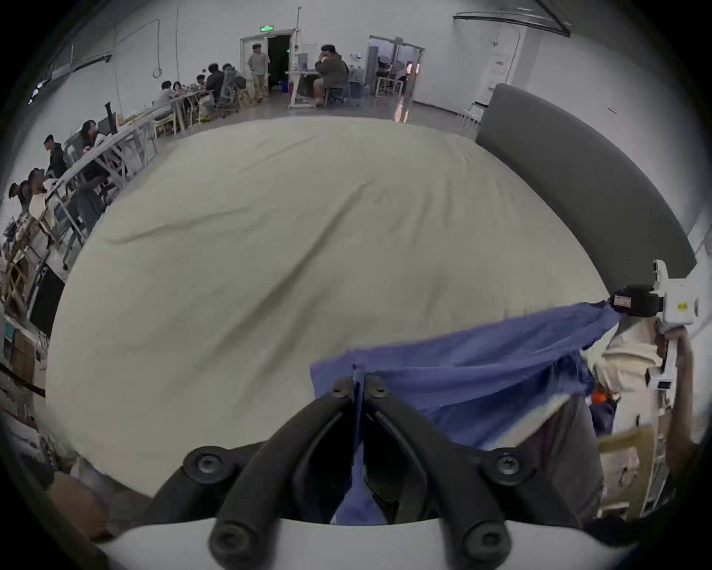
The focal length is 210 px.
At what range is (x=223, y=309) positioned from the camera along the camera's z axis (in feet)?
0.896

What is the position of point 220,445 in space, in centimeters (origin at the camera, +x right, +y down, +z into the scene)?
(-16.8, 19.7, 17.4)

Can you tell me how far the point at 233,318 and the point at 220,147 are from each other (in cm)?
78.3

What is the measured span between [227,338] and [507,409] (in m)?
0.357

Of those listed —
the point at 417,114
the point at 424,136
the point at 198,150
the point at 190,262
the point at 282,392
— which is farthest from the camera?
the point at 417,114

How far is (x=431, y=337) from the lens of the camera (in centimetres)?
29.2

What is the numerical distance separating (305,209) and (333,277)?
0.593 ft

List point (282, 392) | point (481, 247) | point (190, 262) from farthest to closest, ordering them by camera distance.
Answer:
point (481, 247), point (190, 262), point (282, 392)

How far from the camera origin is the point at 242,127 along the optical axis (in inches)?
30.58

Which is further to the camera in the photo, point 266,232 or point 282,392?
point 266,232

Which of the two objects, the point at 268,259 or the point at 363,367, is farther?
the point at 268,259

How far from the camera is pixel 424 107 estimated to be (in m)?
4.971

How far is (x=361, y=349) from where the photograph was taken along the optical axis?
0.272 metres

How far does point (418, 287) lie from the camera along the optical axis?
33.9 cm

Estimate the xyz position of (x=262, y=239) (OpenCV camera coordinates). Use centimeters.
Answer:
(-17.1, -8.4, 35.5)

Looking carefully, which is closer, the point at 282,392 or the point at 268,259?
the point at 282,392

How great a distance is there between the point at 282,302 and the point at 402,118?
4.646m

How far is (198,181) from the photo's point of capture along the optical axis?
460 mm

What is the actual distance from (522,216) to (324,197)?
661mm

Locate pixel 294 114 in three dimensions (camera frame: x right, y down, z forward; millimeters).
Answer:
(-1041, -2902, 2697)

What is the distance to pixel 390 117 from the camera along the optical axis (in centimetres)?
319.2

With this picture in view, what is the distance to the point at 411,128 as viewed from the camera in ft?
3.090

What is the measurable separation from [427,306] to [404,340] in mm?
71
